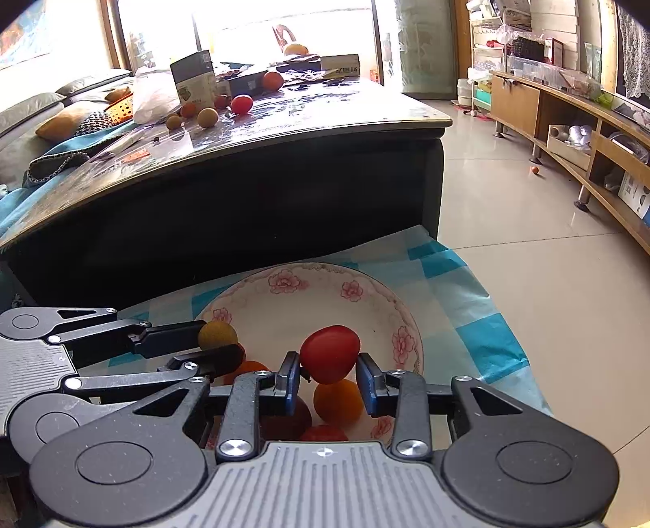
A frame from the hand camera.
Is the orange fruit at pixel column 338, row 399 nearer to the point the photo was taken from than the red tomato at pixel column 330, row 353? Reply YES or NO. NO
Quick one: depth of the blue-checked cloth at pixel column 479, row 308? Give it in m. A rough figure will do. 0.23
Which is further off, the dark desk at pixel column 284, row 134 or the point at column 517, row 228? point at column 517, row 228
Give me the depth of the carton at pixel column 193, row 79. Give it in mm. 422
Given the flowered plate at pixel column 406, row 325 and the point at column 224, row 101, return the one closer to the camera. flowered plate at pixel column 406, row 325
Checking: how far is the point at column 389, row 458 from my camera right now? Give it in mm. 54
